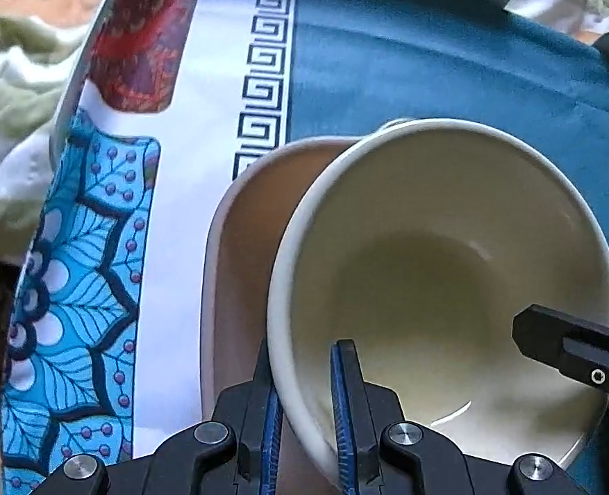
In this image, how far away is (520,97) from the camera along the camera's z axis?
0.887 ft

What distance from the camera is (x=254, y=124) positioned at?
22.8 cm

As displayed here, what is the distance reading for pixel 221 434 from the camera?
7.6 cm

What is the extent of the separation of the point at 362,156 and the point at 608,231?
24.1cm

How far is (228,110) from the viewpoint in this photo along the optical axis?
227 millimetres

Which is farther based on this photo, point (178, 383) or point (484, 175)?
point (178, 383)

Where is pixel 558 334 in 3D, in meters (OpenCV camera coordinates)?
(0.085, 0.029, 0.123)

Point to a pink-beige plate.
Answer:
[239,263]

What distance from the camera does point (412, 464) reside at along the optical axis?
0.226ft

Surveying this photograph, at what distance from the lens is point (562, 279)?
14.1cm

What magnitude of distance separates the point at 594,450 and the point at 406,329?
0.605 ft

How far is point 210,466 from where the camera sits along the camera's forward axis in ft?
0.233

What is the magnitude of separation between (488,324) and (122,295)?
0.535 ft

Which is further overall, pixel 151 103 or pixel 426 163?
pixel 151 103

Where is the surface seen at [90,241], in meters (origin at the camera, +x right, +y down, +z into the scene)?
(-0.106, -0.003, 0.194)

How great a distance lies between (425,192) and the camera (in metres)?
0.145

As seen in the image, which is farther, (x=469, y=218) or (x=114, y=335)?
(x=114, y=335)

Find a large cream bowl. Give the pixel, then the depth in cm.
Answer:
(448,277), 15.8 cm

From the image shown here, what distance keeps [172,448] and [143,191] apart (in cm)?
16.2
